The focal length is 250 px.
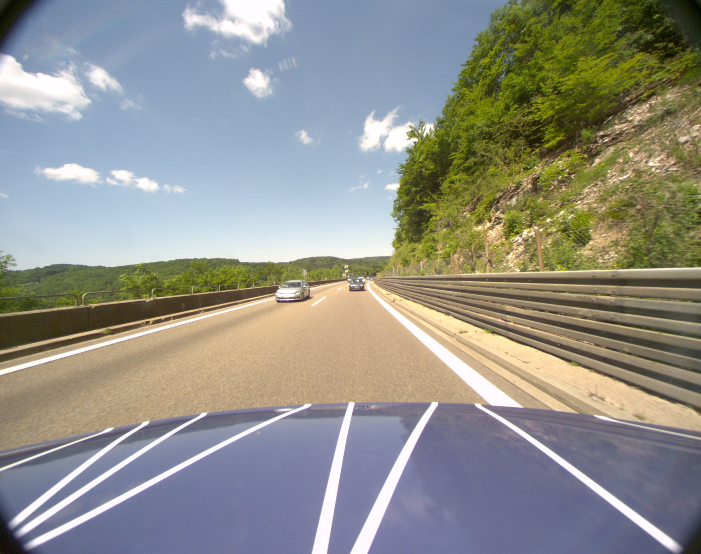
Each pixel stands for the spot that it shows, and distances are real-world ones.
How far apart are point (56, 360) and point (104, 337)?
1.75 metres

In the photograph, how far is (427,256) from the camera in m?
20.0

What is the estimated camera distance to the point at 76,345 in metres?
6.36

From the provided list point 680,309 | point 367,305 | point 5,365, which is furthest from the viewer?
point 367,305

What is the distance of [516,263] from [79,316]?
13904 millimetres

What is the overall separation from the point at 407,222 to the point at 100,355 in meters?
50.8

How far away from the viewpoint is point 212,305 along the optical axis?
44.7 ft

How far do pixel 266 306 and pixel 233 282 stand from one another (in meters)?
12.4

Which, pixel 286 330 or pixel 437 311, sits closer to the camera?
pixel 286 330

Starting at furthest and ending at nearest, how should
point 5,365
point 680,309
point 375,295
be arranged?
point 375,295 > point 5,365 > point 680,309

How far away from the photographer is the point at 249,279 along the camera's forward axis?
3188cm

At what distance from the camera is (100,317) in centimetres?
764

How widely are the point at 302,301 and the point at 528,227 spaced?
1284 centimetres

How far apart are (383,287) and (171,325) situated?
70.7 ft

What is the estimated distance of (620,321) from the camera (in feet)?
9.49

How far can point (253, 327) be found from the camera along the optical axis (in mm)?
8747

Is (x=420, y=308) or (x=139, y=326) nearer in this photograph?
(x=139, y=326)

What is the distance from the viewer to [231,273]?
27360 mm

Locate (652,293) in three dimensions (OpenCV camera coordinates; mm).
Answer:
(3109, 141, 2546)

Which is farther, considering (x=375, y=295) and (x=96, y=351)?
(x=375, y=295)

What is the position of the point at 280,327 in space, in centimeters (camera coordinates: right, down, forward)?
(-242, 164, 839)

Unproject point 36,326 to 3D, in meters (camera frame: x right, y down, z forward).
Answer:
(-7.79, 1.17, 6.08)

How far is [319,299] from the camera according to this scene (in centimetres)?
1865
